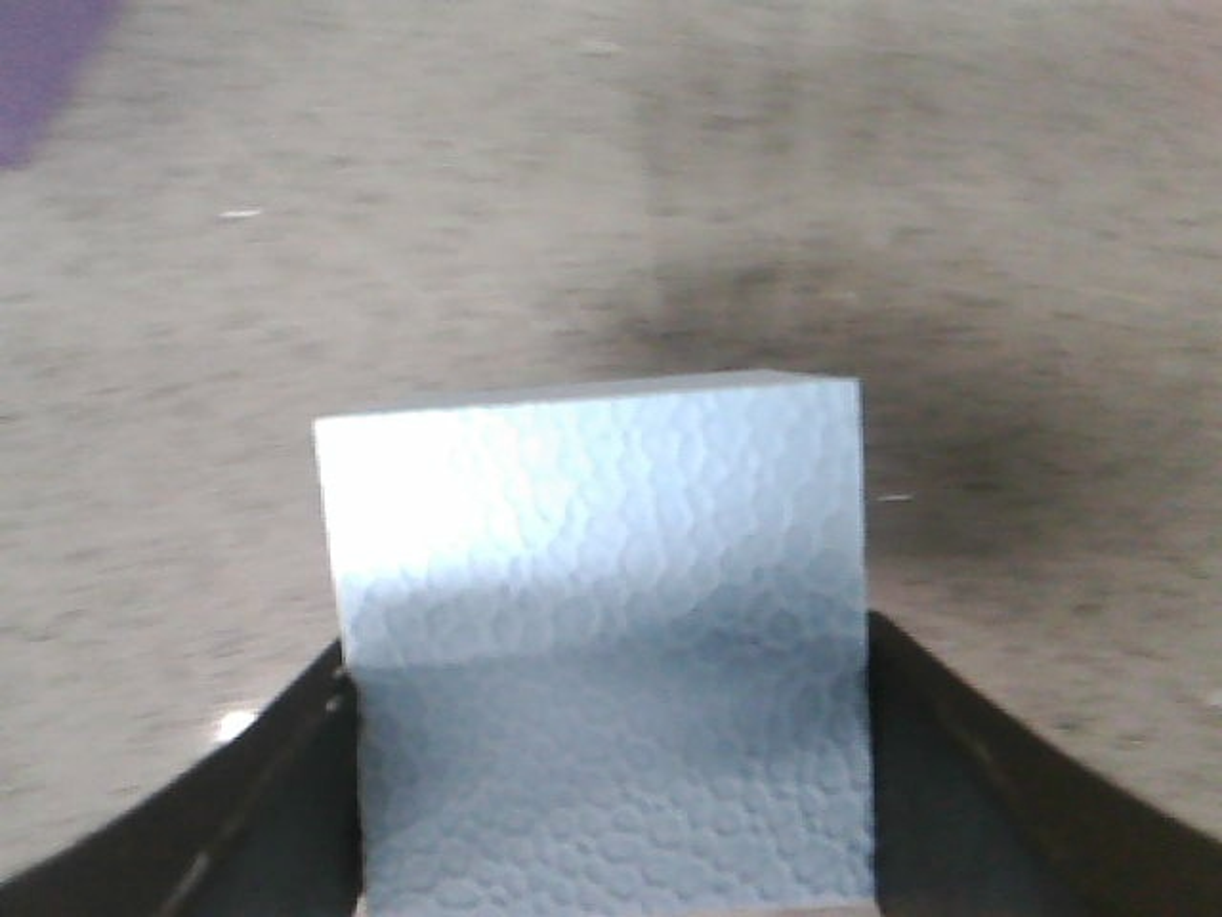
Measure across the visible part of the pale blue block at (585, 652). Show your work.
True size ≈ 5.6 cm
Edges: (350, 670), (863, 632)
Apparent size = √((863 − 350)² + (670 − 632)²) = 514 px
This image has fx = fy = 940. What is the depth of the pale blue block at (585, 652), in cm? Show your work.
Depth = focal length × true size / apparent size = 940 × 5.6 / 514 = 10.2 cm
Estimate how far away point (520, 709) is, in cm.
10.6
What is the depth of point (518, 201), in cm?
23.7
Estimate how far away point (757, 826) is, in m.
0.107
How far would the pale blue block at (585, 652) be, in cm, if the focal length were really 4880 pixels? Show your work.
Depth = focal length × true size / apparent size = 4880 × 5.6 / 514 = 53.2 cm
